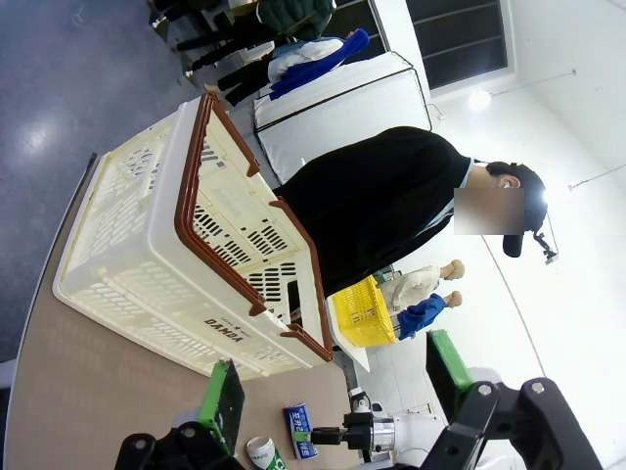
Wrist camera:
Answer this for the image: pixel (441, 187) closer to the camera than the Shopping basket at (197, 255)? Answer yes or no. No
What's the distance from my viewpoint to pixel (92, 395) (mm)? 319 mm
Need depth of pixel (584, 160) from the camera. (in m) 3.334 m
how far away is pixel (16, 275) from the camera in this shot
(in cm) 74.1 cm
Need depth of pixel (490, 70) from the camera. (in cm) 431.7 cm
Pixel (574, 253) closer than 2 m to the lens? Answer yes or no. No
